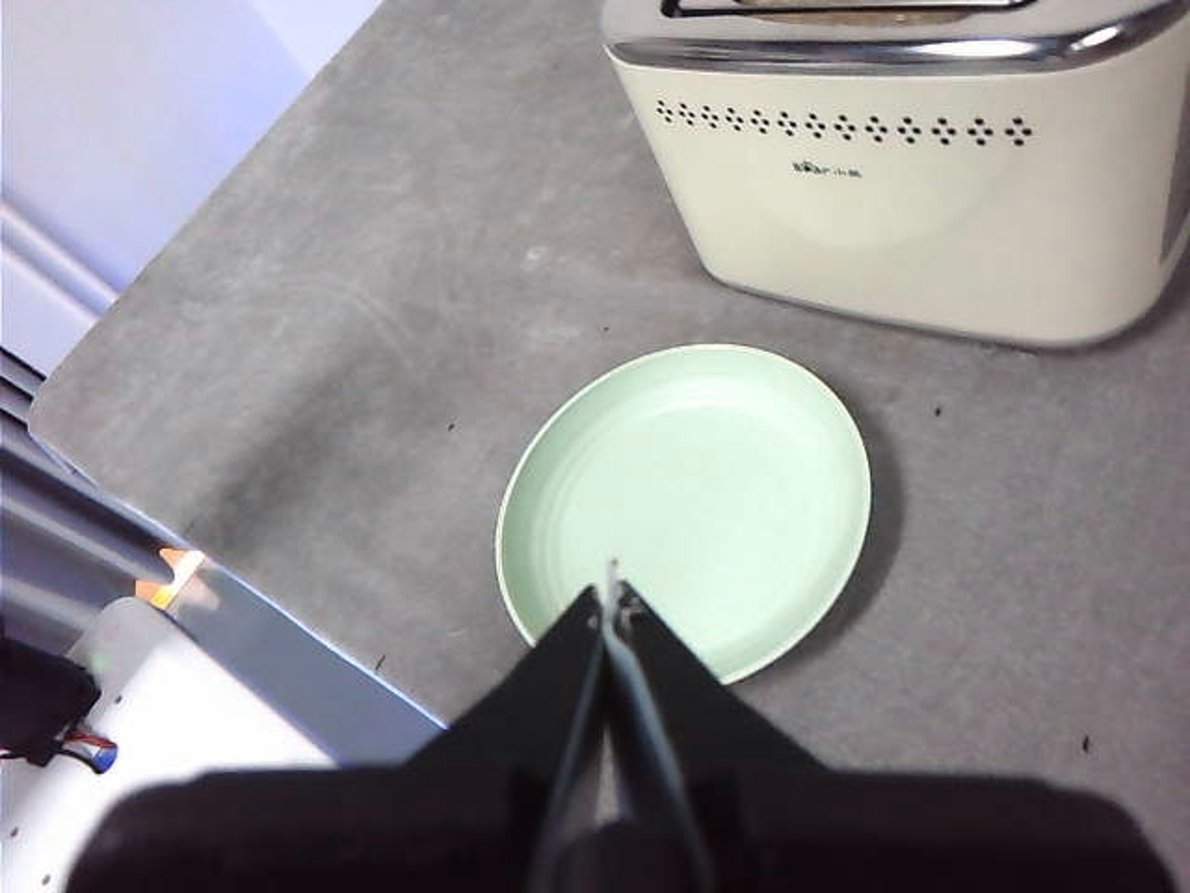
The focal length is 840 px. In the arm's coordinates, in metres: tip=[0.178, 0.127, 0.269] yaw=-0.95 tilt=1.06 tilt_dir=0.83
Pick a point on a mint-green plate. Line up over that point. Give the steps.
Mint-green plate: pixel (703, 466)
Where the gripper would land: below the picture
Offset right in the picture ≈ -0.037 m
Offset up in the picture ≈ 0.205 m
Picture right, in the arm's axes = (cos(yaw), sin(yaw)) = (cos(-0.95), sin(-0.95)) = (0.582, -0.813)
Picture up, in the arm's axes = (-sin(yaw), cos(yaw)) = (0.813, 0.582)
Move = offset right × picture right + offset up × picture up = -0.037 × (0.582, -0.813) + 0.205 × (0.813, 0.582) = (0.145, 0.149) m
Goal = tip + move = (0.178, 0.127) + (0.145, 0.149) = (0.323, 0.276) m
Length of the move = √(0.145² + 0.149²) = 0.208 m
Lined up before moving (within 0.02 m)? 0.208 ≥ 0.02, so no
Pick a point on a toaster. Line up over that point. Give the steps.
Toaster: pixel (956, 166)
Where the gripper would land: below the picture
Offset right in the picture ≈ 0.101 m
Offset up in the picture ≈ 0.228 m
Picture right, in the arm's axes = (cos(yaw), sin(yaw)) = (cos(-0.95), sin(-0.95)) = (0.582, -0.813)
Picture up, in the arm's axes = (-sin(yaw), cos(yaw)) = (0.813, 0.582)
Move = offset right × picture right + offset up × picture up = 0.101 × (0.582, -0.813) + 0.228 × (0.813, 0.582) = (0.244, 0.051) m
Goal = tip + move = (0.178, 0.127) + (0.244, 0.051) = (0.422, 0.178) m
Length of the move = √(0.244² + 0.051²) = 0.249 m
Lined up before moving (within 0.02 m)? 0.249 ≥ 0.02, so no
